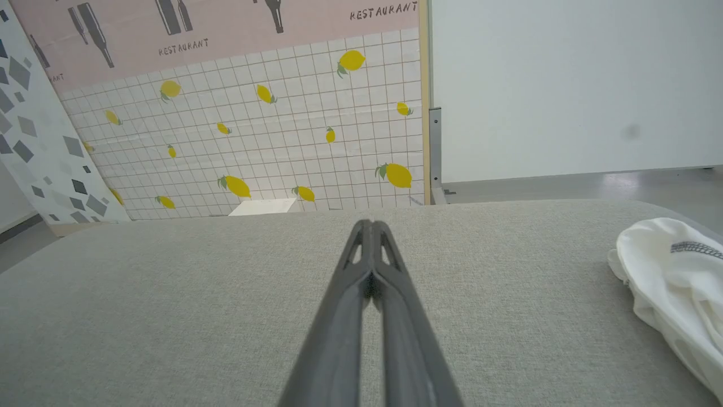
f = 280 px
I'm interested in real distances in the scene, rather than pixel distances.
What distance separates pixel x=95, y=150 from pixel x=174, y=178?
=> 338 mm
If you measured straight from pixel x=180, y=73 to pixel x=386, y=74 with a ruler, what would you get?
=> 645 mm
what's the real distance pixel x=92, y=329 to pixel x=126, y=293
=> 51 mm
